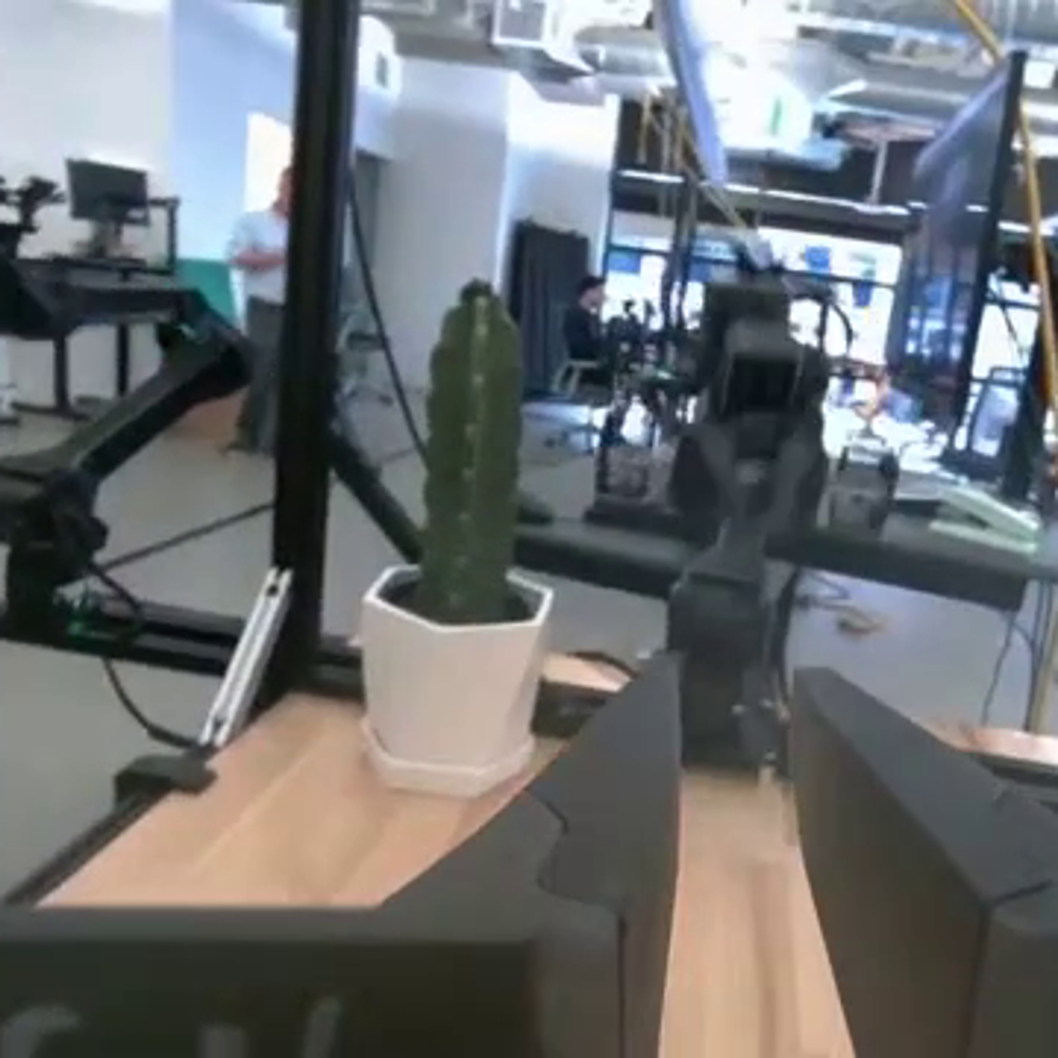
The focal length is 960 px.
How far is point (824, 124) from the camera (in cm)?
515.4
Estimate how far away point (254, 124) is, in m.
5.050
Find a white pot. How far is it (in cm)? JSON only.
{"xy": [451, 674], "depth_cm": 66.2}
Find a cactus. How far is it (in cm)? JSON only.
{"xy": [471, 456], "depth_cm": 65.6}
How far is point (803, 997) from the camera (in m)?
0.541
